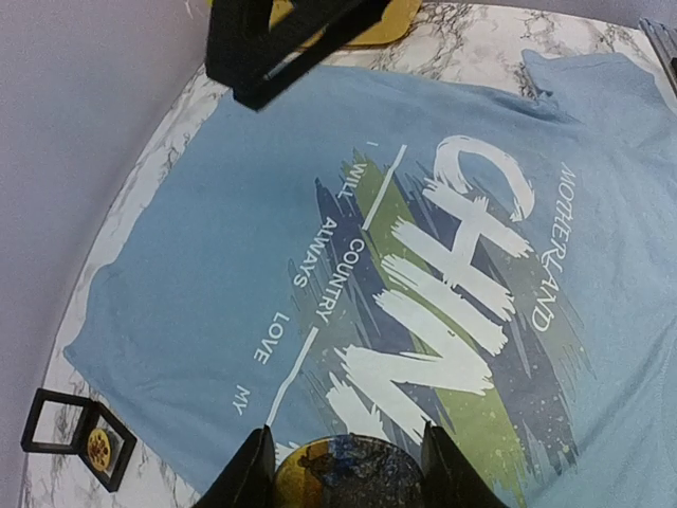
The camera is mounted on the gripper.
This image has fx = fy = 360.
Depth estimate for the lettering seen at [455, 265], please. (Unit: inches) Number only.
10.4

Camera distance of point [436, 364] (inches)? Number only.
9.4

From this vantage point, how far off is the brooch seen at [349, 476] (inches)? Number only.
3.1

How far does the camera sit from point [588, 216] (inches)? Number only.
9.8

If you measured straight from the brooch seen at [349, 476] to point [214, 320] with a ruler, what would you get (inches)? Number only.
9.8

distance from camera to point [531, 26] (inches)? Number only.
14.4

